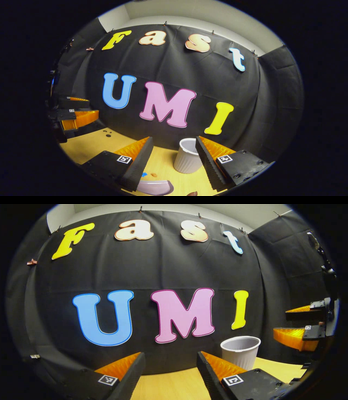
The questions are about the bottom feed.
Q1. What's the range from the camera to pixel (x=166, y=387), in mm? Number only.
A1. 435

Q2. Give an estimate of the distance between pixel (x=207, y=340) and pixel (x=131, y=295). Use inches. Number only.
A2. 19.4

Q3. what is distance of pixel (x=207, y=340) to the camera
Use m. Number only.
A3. 0.594

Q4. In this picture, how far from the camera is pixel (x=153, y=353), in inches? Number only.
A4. 20.2

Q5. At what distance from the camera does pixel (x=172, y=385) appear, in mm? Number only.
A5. 457

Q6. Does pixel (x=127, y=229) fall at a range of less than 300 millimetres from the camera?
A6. Nope

